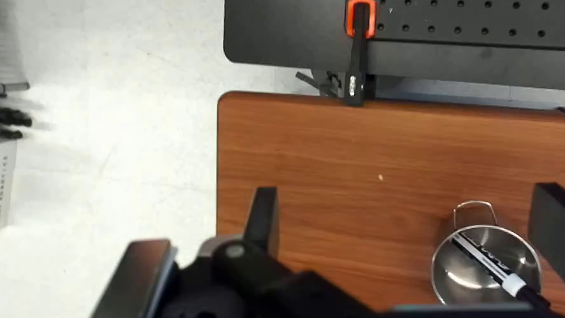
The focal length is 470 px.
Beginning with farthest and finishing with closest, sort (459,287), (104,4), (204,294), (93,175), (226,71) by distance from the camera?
(93,175) > (104,4) > (226,71) > (459,287) > (204,294)

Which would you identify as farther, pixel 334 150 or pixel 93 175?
pixel 93 175

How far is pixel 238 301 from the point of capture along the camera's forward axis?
10.9cm

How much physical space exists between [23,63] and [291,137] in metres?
1.53

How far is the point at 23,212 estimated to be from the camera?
186.5 centimetres

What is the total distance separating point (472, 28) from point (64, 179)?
64.98 inches

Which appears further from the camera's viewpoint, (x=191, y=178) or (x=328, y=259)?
(x=191, y=178)

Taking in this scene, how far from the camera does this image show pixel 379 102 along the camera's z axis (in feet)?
1.65

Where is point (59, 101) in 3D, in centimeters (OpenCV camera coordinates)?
(-77.1, -20.2, 170.7)

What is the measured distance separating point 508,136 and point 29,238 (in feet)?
6.18

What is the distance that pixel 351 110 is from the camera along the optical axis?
505mm

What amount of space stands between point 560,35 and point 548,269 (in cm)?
23.8

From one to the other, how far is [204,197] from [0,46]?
2.998 feet

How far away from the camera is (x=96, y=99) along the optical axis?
1.66 m

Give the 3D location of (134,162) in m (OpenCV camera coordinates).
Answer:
(-0.500, 0.010, 1.653)

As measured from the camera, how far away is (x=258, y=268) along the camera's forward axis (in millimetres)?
108

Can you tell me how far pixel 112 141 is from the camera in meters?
1.67

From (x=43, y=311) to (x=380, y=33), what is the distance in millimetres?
1930

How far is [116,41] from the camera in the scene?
158.4cm

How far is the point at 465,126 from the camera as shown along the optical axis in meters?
0.46

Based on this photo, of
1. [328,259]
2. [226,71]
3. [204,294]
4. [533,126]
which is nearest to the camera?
[204,294]

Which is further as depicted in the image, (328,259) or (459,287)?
(328,259)

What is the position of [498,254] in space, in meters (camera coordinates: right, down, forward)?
(0.221, 0.098, 0.463)
